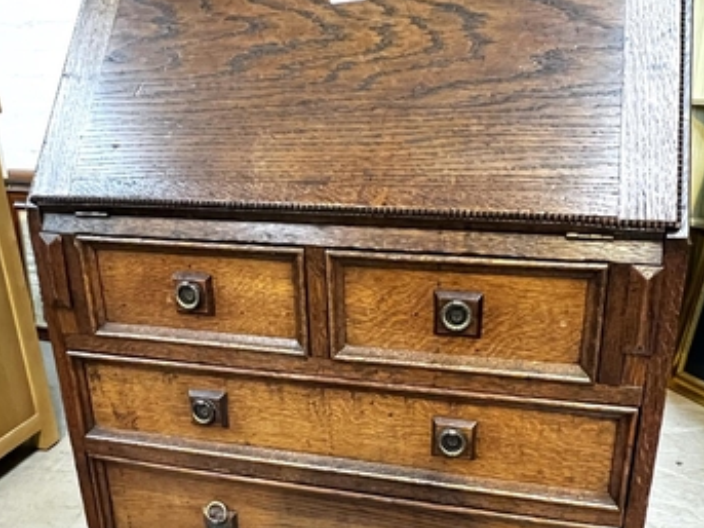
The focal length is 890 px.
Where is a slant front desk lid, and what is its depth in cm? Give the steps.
Position in the image: (388, 74)
Endpoints: (56, 99), (684, 62)
Apparent span = sqrt((684 - 56)^2 + (99 - 62)^2) = 629 px
Physical span ≈ 74.0 cm
Distance = focal length * physical span / apparent span = 890 * 74.0 / 629 = 104.7 cm
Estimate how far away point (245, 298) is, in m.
1.08
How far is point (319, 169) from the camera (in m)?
1.02
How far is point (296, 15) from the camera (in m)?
1.10
